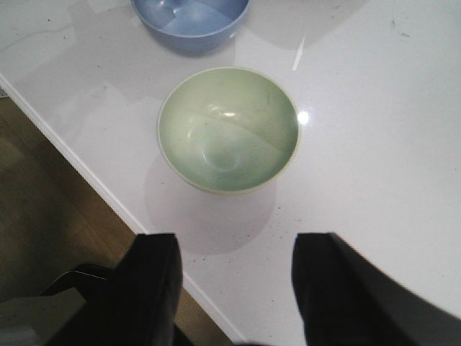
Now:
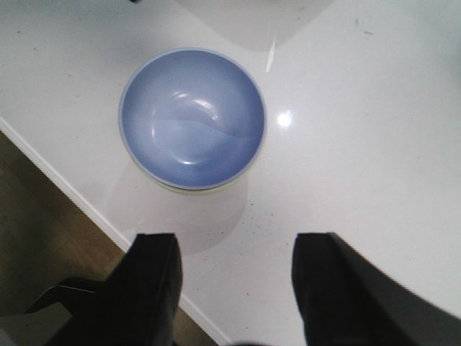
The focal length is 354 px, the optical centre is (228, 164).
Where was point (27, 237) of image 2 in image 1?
[44, 222]
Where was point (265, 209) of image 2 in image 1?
[292, 213]
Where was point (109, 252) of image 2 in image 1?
[124, 241]
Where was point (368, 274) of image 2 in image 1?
on the gripper
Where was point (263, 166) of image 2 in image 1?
[292, 169]
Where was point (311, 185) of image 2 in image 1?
[340, 191]
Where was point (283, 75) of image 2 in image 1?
[315, 76]
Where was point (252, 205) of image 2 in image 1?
[279, 208]
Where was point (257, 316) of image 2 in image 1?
[280, 322]
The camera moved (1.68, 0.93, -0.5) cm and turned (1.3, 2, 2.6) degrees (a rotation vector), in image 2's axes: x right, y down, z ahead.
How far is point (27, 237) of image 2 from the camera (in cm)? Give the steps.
In image 1: (44, 222)
Lens distortion: small
With the camera's turn undone = (44, 222) rotated by (-1.3, -2, -2.6) degrees = (30, 240)
Parallax in x = 30 - 27 = 3 px, too small to triangulate
Depth by eye ≈ 118.0 cm
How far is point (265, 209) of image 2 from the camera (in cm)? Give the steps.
In image 1: (292, 213)
Lens distortion: small
With the camera's turn undone = (292, 213) rotated by (-1.3, -2, -2.6) degrees = (282, 218)
Parallax in x = 282 - 265 = 17 px
Pixels from centre = 282 - 228 = 54 px
Depth = (focal length · move right - pixels from centre · move ahead) / parallax = (354 · 1.68 - 54 · (-0.5)) / 17 = (594.72 - (-27)) / 17 = 621.72 / 17 = 36.6 cm
